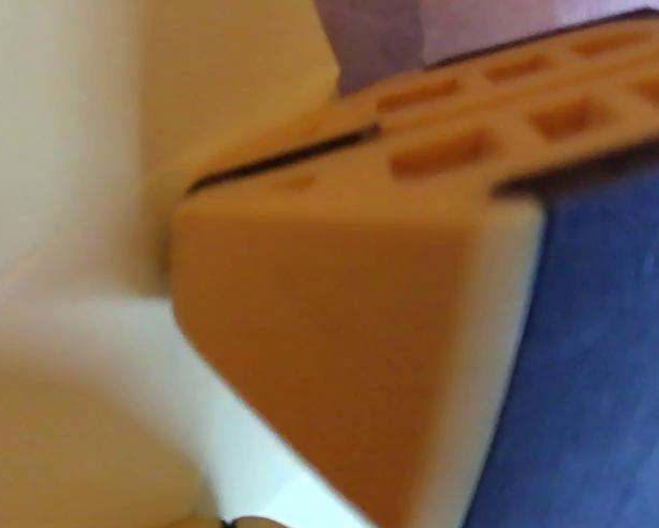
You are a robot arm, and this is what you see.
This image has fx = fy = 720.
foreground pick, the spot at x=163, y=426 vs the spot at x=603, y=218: The spot at x=603, y=218
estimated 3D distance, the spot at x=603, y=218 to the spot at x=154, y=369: 2.1 inches
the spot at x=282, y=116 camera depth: 3.3 inches
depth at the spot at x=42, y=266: 2.6 inches
